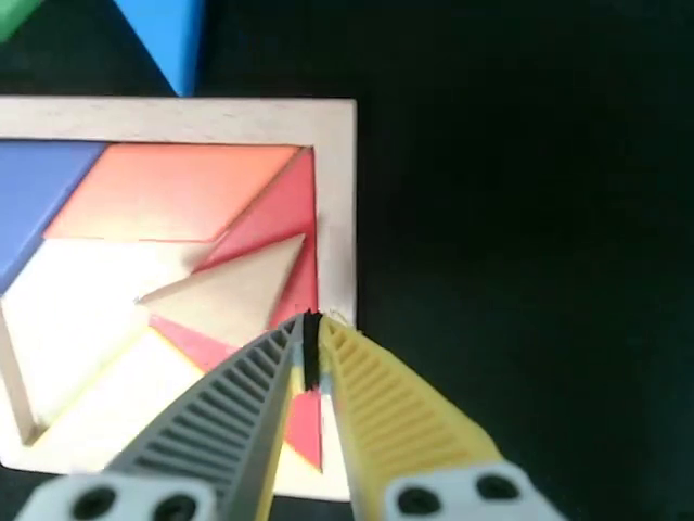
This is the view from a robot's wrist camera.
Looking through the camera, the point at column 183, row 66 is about 5 in away.
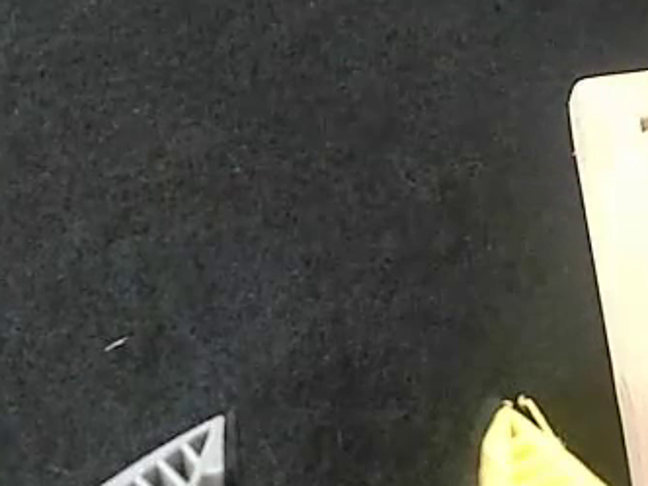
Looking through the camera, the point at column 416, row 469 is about 6 in away.
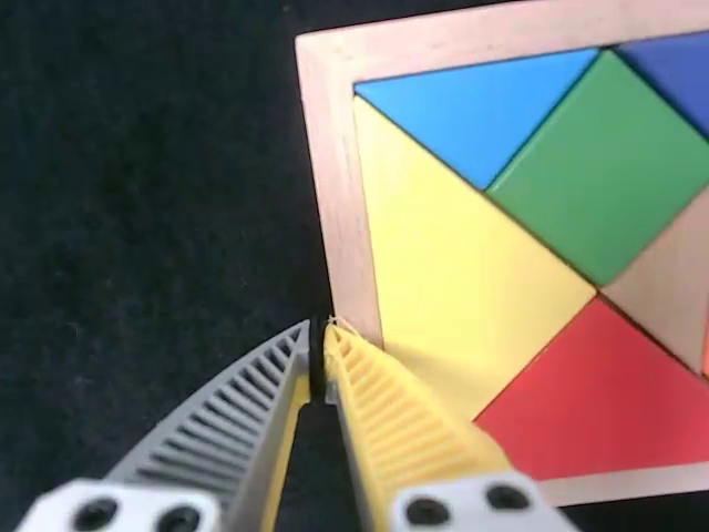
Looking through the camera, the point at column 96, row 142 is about 4 in away.
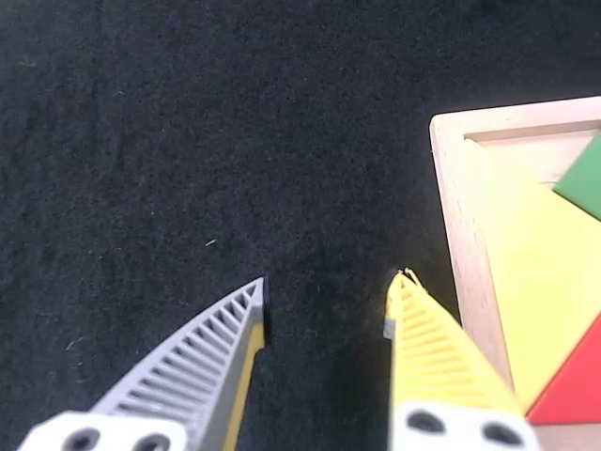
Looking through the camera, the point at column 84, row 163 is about 7 in away.
